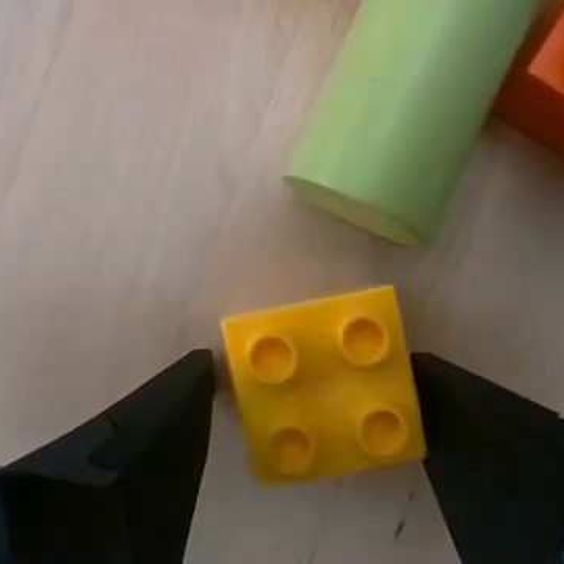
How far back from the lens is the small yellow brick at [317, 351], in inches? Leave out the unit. 3.5
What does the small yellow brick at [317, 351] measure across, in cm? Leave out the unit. 3.0
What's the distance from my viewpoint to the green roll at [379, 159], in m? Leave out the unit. 0.083
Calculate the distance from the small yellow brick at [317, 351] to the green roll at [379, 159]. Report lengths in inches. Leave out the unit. 1.3
